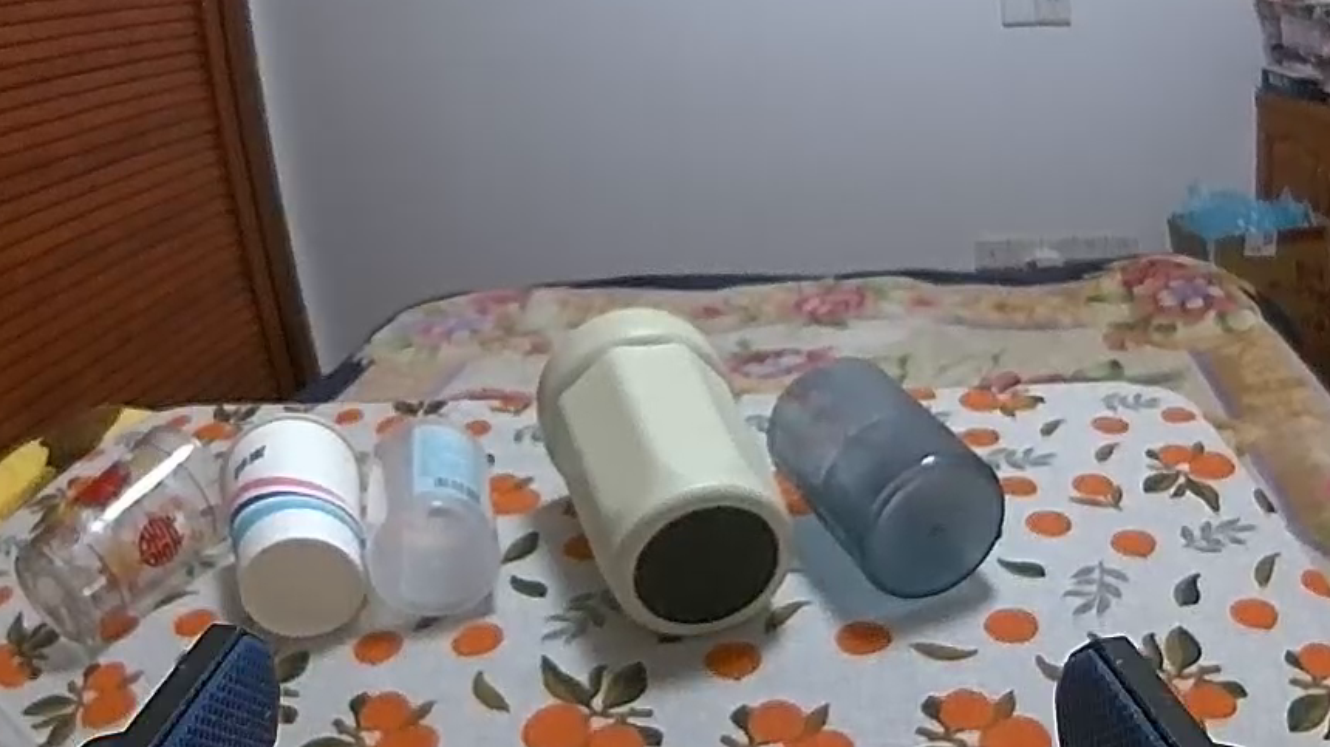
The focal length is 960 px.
**Question:** Considering the gripper fingers open to 90 millimetres, is the blue translucent cup at column 888, row 477 too wide to fit between them? Return a boolean.
**Answer:** false

**Question:** Going by the image alone, is the white striped cup at column 293, row 523 on the right or the left of the blue translucent cup at column 888, row 477?
**Answer:** left

**Question:** If the white striped cup at column 293, row 523 were picked up and set down at the large cream cup at column 671, row 484, which way would it have moved across the image: left or right?
**Answer:** right

